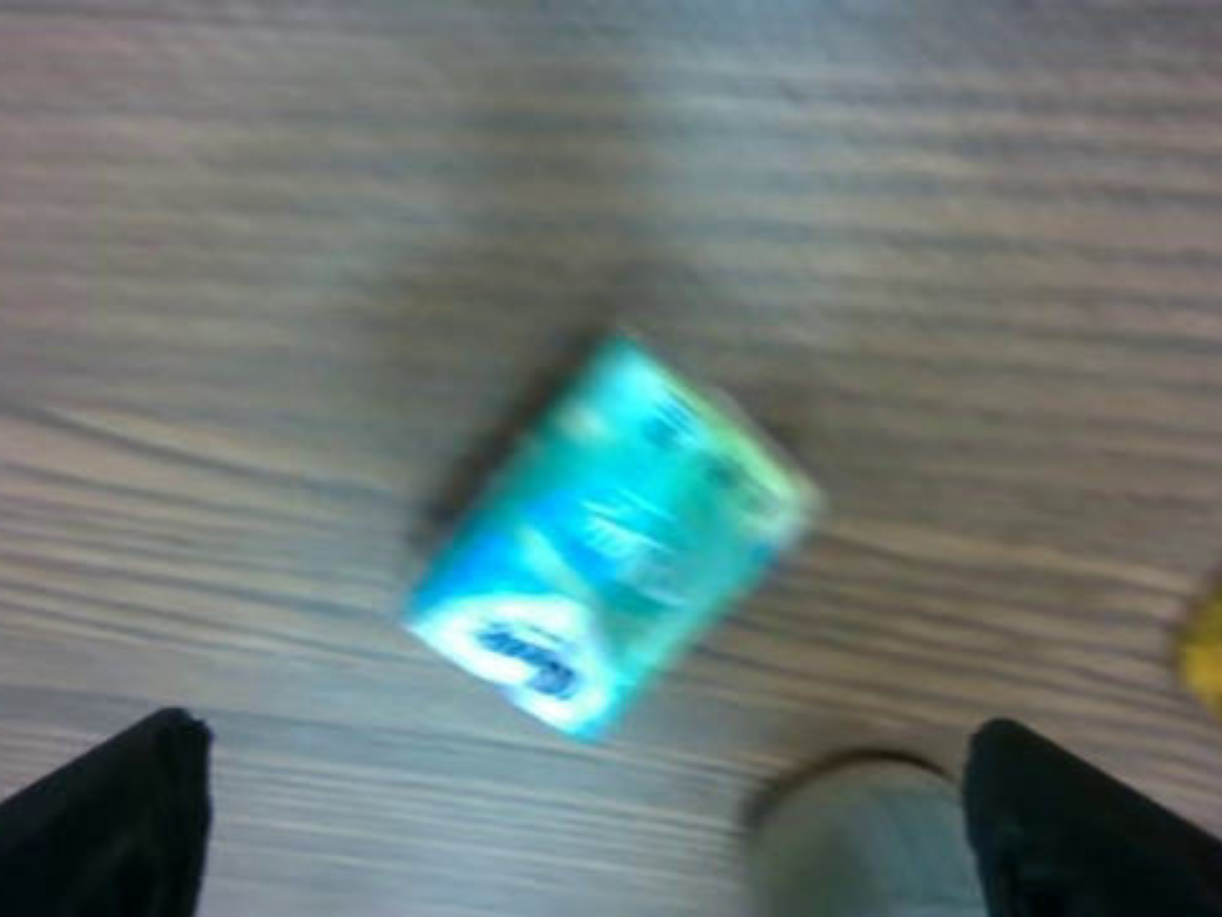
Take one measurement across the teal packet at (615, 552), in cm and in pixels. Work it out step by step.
Actual size ≈ 4.9 cm
Edges: (508, 466), (706, 625)
Size in pixels = √((706 − 508)² + (625 − 466)²) = 254 px
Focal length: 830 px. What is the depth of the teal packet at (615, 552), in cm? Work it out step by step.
Distance from the camera = focal length × actual size / size in pixels = 830 × 4.9 / 254 = 16.0 cm
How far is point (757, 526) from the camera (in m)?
0.154
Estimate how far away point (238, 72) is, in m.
0.153
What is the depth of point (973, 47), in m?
0.157
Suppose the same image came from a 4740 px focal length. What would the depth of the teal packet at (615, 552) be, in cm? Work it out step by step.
Distance from the camera = focal length × actual size / size in pixels = 4740 × 4.9 / 254 = 91.4 cm
